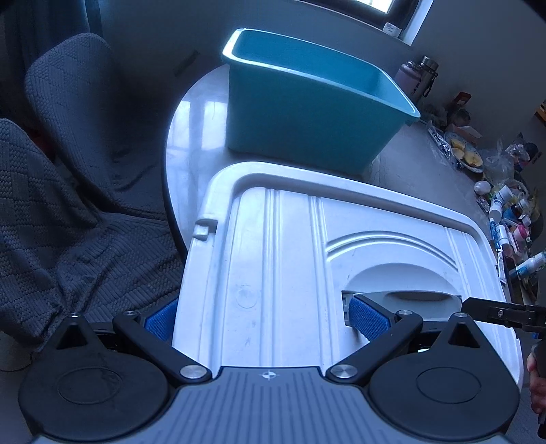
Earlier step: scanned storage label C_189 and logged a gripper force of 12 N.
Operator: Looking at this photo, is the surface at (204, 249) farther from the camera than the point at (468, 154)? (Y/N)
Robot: N.
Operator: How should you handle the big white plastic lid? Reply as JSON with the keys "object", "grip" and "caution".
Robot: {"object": "white plastic lid", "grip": "pinch a rim or raised edge firmly", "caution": "keep it steady and move slowly so it does not tip or knock nearby things"}
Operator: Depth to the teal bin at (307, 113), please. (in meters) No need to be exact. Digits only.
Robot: 0.35
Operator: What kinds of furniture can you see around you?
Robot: Dark chairs and a table
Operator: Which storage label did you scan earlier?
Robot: C_189
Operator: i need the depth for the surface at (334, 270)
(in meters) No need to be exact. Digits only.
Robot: 0.16
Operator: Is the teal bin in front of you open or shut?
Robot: Open at the top
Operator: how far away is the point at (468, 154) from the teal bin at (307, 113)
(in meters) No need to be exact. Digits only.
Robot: 0.76
